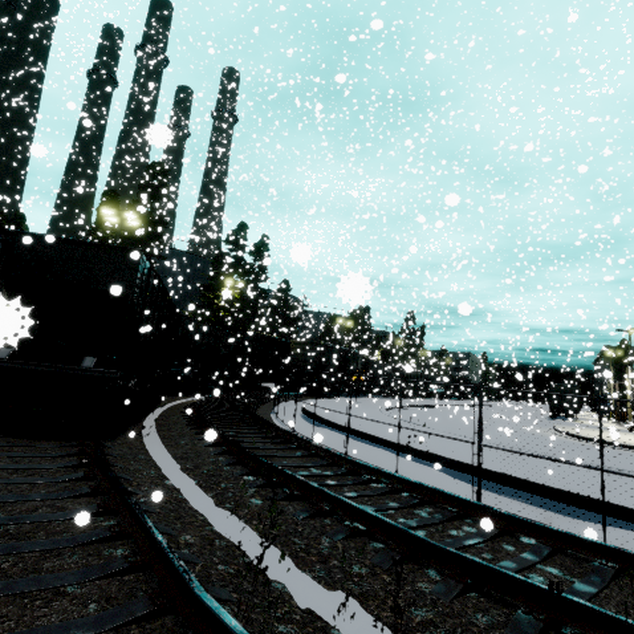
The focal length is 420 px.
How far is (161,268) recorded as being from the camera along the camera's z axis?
42.7m

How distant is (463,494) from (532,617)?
5.26 m

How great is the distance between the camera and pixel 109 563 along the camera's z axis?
150 inches

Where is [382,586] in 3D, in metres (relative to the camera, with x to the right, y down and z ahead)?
(0.60, 2.55, 4.30)

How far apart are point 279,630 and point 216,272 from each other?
41.0 meters

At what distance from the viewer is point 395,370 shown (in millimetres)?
58180

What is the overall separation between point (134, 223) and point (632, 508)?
25.2 m

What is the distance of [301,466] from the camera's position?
9.00 meters

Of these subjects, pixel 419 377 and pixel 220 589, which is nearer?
pixel 220 589

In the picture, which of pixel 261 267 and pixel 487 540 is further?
pixel 261 267

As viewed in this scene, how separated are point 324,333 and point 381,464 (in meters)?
58.3

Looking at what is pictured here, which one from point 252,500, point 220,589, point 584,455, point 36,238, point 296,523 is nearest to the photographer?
point 220,589

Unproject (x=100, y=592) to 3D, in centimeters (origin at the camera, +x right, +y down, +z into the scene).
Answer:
(-174, 217, 345)

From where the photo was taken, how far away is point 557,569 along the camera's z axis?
17.2 feet

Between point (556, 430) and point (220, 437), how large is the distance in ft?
92.4

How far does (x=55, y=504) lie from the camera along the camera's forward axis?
5.17 metres

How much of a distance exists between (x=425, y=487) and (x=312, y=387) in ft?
101

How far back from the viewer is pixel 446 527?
20.6ft

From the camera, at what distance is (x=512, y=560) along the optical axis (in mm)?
5240

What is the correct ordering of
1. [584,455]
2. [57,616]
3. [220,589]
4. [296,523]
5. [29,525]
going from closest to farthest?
1. [57,616]
2. [220,589]
3. [29,525]
4. [296,523]
5. [584,455]

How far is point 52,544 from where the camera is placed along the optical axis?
4100mm

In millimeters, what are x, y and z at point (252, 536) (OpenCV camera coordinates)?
(-799, 2615, 5271)

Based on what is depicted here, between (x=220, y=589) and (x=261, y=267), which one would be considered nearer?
(x=220, y=589)
